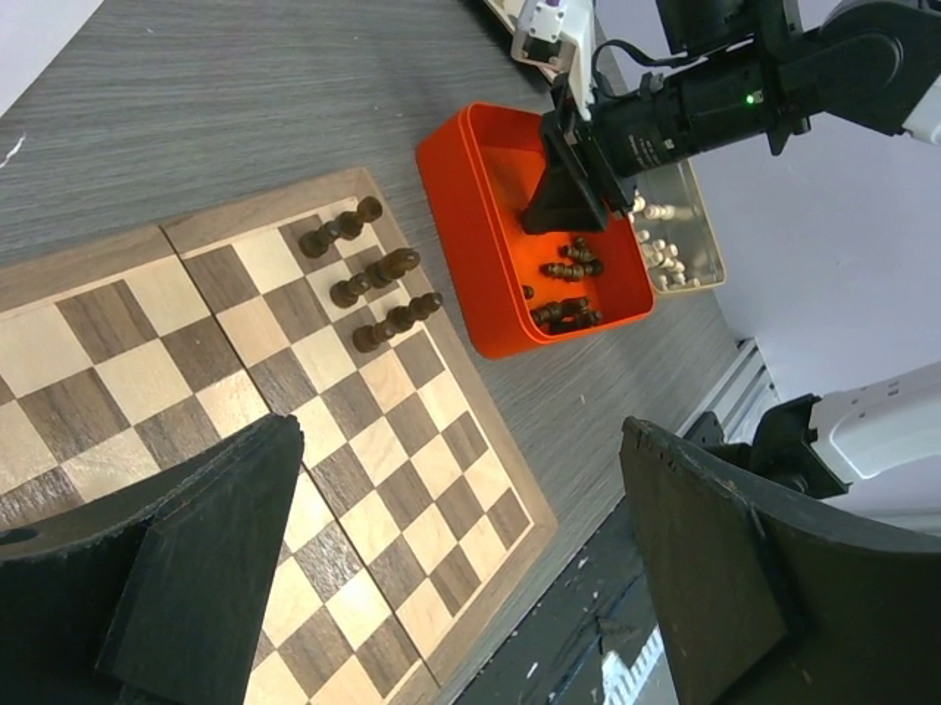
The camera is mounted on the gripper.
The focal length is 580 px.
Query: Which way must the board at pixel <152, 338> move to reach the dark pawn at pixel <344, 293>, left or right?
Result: Right
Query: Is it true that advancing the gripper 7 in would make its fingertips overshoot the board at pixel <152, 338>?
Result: Yes
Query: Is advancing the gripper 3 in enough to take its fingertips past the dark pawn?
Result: No
